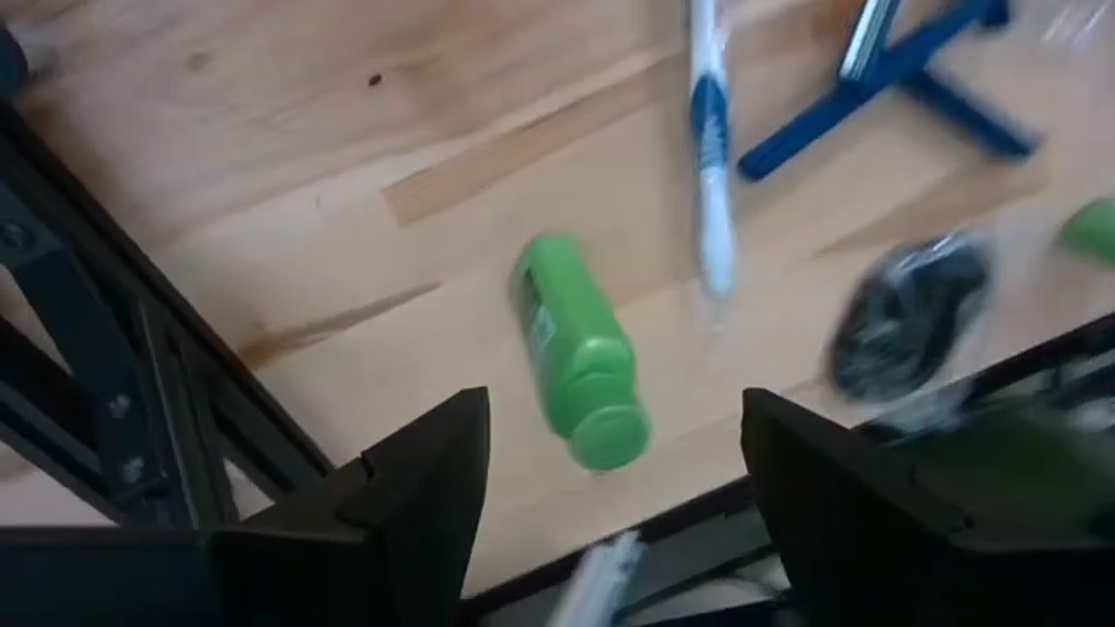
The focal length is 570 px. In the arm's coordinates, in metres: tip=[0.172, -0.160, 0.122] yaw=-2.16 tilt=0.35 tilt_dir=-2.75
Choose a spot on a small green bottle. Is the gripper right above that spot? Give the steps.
Small green bottle: pixel (582, 354)
Spot straight below the gripper: (491, 205)
Offset right in the image ≈ 0.010 m
Offset up in the image ≈ -0.017 m
Image right, in the arm's axes = (cos(yaw), sin(yaw)) = (cos(-2.16), sin(-2.16)) = (-0.556, -0.831)
Image up, in the arm's axes = (-sin(yaw), cos(yaw)) = (0.831, -0.556)
Move = offset right * image right + offset up * image up = 0.010 * (-0.556, -0.831) + (-0.017) * (0.831, -0.556) = (-0.020, 0.001) m
Goal = tip + move = (0.172, -0.160) + (-0.020, 0.001) = (0.152, -0.159) m
Length of the move = sqrt((-0.020)^2 + 0.001^2) = 0.02002 m
Lined up (within 0.02 m)? 0.02002 >= 0.02, so no
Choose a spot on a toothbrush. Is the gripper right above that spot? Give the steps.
Toothbrush: pixel (706, 46)
Spot straight below the gripper: (491, 205)
Offset right in the image ≈ 0.076 m
Offset up in the image ≈ 0.055 m
Image right, in the arm's axes = (cos(yaw), sin(yaw)) = (cos(-2.16), sin(-2.16)) = (-0.556, -0.831)
Image up, in the arm's axes = (-sin(yaw), cos(yaw)) = (0.831, -0.556)
Move = offset right * image right + offset up * image up = 0.076 * (-0.556, -0.831) + 0.055 * (0.831, -0.556) = (0.003, -0.094) m
Goal = tip + move = (0.172, -0.160) + (0.003, -0.094) = (0.175, -0.254) m
Length of the move = sqrt(0.003^2 + (-0.094)^2) = 0.094 m
Lined up (within 0.02 m)? 0.094 >= 0.02, so no
